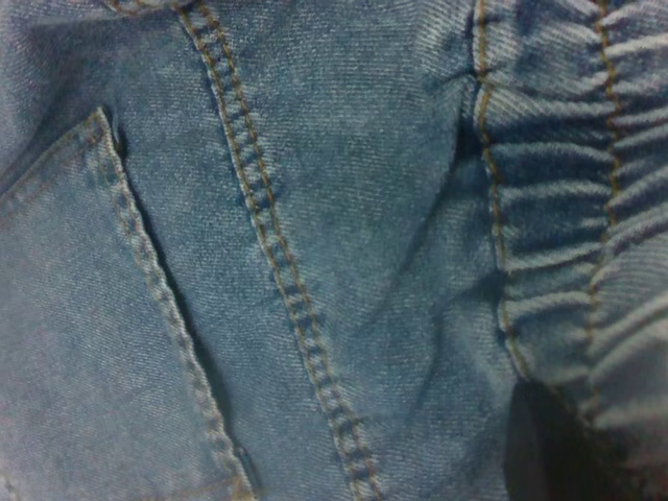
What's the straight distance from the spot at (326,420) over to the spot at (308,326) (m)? I'd say 0.026 m.
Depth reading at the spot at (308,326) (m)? It's 0.171 m away.
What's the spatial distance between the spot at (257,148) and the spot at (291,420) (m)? Around 0.076 m.
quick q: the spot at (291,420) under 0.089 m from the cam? no
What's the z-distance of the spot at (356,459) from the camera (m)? Roughly 0.172 m.
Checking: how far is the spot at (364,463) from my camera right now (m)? Roughly 0.172 m.
